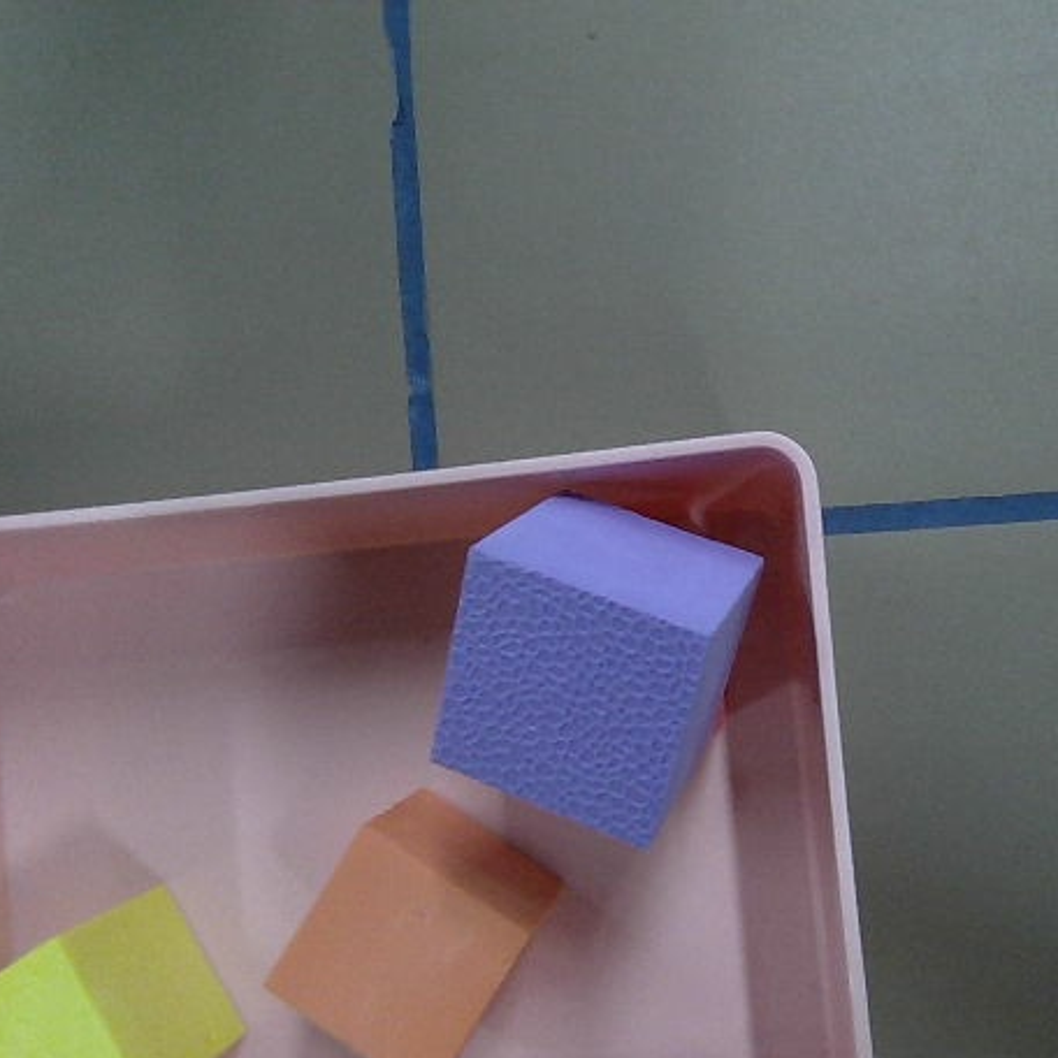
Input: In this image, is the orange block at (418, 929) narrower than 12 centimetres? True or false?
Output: true
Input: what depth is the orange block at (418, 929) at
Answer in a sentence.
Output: It's roughly 33.0 centimetres from the lens.
